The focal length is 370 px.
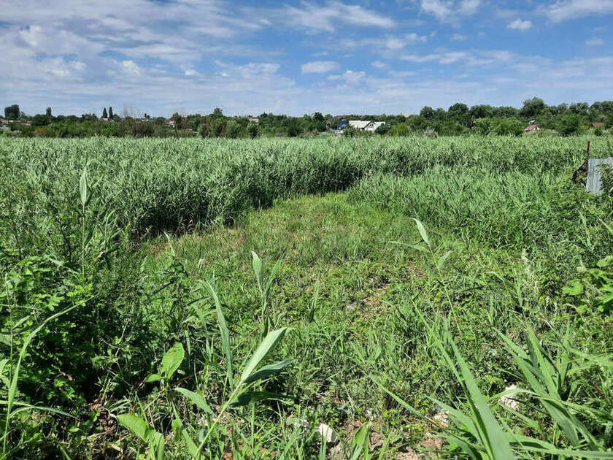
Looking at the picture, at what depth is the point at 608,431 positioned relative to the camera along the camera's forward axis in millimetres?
1503

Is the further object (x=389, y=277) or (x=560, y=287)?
(x=389, y=277)

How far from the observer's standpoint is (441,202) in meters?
7.17

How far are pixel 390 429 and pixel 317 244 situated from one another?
3794mm

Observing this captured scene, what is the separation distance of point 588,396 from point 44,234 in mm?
3403

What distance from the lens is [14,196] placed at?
3354 mm

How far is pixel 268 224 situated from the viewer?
721cm

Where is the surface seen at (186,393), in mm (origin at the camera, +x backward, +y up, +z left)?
(-1183, -519, 380)

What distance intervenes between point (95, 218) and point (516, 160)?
1438 cm

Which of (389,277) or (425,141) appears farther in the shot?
(425,141)

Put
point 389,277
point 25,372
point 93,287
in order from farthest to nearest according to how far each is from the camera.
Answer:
point 389,277
point 93,287
point 25,372

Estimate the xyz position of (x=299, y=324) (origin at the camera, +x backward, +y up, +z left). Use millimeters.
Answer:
(-3506, -887, 65)

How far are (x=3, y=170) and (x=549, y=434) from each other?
7423 mm

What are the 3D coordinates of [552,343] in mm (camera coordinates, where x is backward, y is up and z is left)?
(-2131, -648, -1406)

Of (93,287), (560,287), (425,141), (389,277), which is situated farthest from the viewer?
(425,141)

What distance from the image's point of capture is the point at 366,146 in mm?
14523

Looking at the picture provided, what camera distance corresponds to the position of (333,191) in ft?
38.6

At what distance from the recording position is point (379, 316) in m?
3.65

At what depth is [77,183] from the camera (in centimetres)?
584

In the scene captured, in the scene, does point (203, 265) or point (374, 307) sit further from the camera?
point (203, 265)

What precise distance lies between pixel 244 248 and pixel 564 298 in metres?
4.01

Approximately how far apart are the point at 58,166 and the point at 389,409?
27.1ft

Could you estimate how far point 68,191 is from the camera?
4.89 meters
